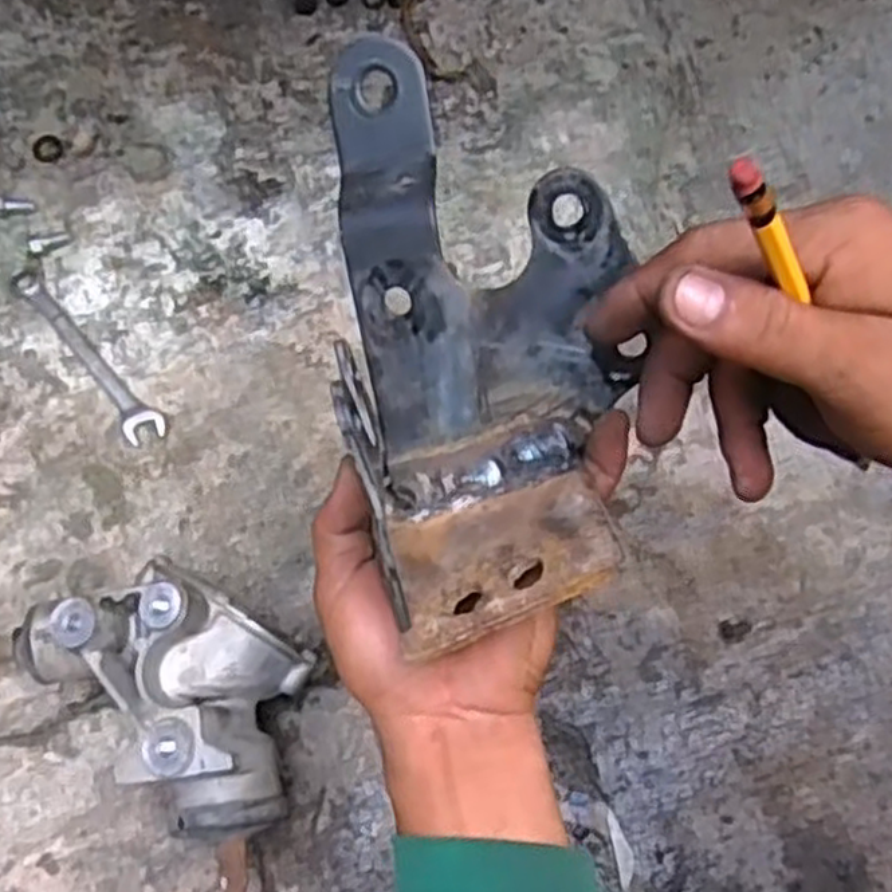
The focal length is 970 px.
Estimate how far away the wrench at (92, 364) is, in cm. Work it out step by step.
Edges: (16, 274), (160, 439)
Actual size across the line of sight: about 15.1 cm
Apparent size = sqrt((160 - 16)^2 + (439 - 274)^2) = 219 px
Depth = focal length * actual size / apparent size = 970 * 15.1 / 219 = 66.9 cm
